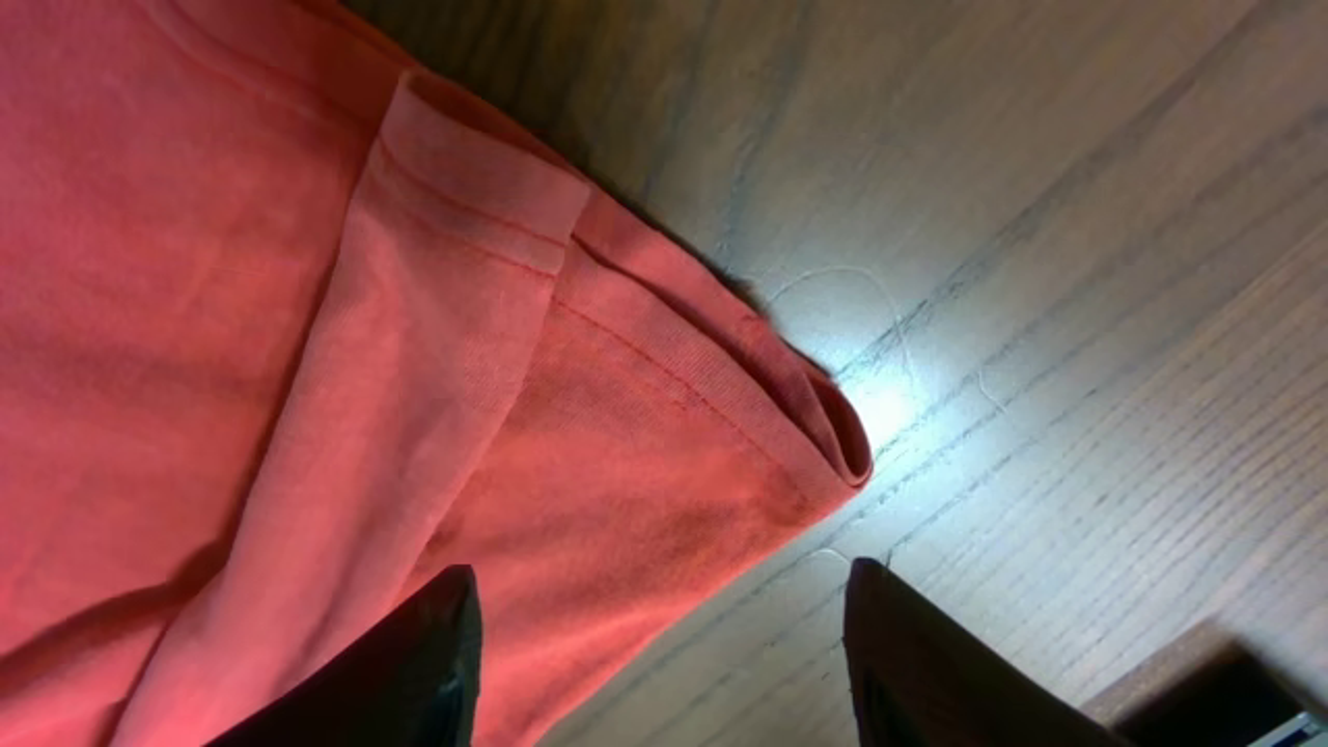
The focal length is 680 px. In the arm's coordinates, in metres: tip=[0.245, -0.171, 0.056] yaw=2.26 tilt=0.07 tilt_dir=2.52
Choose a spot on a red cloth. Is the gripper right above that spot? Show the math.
Red cloth: at (376, 370)
Where the gripper would land: (639, 408)
Error right in the picture ≈ -0.057 m
Error up in the picture ≈ 0.012 m
Picture right, in the arm's axes = (cos(yaw), sin(yaw)) = (cos(2.26), sin(2.26)) = (-0.636, 0.772)
Picture up, in the arm's axes = (-sin(yaw), cos(yaw)) = (-0.772, -0.636)
Move = error right * picture right + error up * picture up = -0.057 * (-0.636, 0.772) + 0.012 * (-0.772, -0.636) = (0.027, -0.052) m
New position = tip + move = (0.245, -0.171) + (0.027, -0.052) = (0.272, -0.223) m
Length of the move = sqrt(0.027^2 + (-0.052)^2) = 0.059 m
Lined up (within 0.02 m)? 0.059 >= 0.02, so no
